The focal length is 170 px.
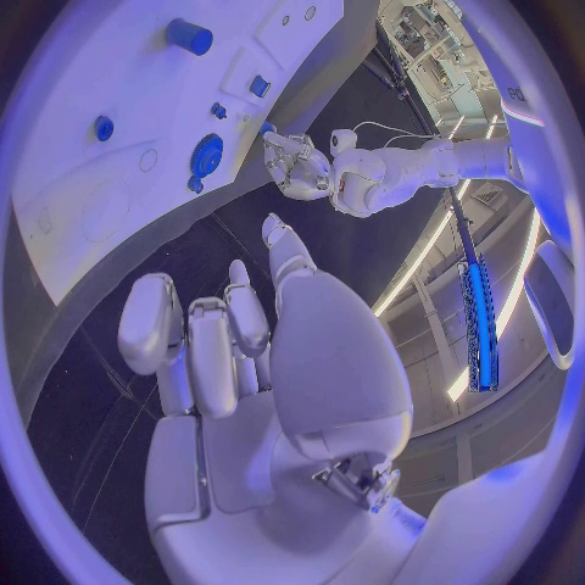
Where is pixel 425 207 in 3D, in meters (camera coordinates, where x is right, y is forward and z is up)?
(1.173, 1.033, 0.574)

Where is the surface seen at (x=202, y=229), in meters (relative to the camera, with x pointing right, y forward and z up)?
(-0.455, 0.797, 0.271)

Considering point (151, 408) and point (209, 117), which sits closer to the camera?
point (209, 117)

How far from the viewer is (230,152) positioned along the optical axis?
10.67 inches

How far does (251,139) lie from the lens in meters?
0.299

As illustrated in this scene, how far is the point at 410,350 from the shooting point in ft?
7.289

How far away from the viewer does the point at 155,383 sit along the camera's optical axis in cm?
51.5

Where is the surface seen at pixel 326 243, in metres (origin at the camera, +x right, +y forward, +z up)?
(0.262, 1.083, 0.268)

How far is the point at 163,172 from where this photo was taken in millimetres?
153

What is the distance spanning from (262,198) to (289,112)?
576 millimetres

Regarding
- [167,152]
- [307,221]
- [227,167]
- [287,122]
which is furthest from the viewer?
[307,221]

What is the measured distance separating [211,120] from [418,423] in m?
3.231

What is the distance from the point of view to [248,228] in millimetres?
932

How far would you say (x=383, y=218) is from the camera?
3.453 ft

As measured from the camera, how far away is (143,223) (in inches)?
6.75

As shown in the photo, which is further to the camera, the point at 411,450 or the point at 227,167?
the point at 411,450

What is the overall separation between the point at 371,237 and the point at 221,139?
1.158 meters

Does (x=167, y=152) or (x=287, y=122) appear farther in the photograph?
(x=287, y=122)

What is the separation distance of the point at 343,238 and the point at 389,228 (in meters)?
0.400

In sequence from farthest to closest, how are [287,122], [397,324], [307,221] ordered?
[397,324]
[307,221]
[287,122]

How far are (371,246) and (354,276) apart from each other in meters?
0.222

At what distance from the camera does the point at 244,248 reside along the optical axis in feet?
3.119

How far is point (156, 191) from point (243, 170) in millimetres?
275
